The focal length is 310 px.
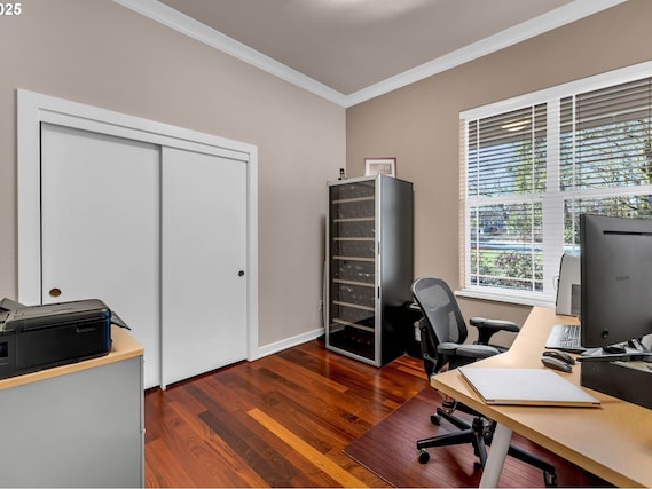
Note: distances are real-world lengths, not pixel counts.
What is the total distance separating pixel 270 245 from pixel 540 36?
2900 mm

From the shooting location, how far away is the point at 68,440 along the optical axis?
3.65 feet

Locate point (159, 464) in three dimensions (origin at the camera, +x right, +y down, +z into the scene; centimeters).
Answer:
(-89, 119, 173)

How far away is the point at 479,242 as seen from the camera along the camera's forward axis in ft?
9.53

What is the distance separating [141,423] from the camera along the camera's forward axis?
1.23 meters

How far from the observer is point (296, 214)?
3381 millimetres

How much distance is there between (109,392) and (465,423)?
1.79 meters

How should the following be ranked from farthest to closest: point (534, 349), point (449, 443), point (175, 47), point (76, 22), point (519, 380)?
1. point (175, 47)
2. point (76, 22)
3. point (449, 443)
4. point (534, 349)
5. point (519, 380)

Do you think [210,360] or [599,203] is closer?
[599,203]

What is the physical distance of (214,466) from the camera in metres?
1.70

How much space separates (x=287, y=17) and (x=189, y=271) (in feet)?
7.12

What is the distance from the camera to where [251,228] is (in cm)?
301

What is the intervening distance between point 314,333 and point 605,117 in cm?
322

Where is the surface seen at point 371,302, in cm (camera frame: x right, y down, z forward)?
(45, 57, 304)

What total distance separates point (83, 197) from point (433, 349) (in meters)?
2.44

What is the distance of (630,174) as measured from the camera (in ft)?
6.92

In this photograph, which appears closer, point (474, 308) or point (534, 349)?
point (534, 349)

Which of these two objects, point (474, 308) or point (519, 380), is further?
point (474, 308)

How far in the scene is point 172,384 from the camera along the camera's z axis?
2.60 meters

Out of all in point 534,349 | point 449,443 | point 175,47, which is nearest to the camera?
point 534,349

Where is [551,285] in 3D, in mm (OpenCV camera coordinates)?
(1811, 331, 2464)

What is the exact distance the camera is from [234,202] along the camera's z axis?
2.93 metres

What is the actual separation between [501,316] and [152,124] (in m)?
3.21
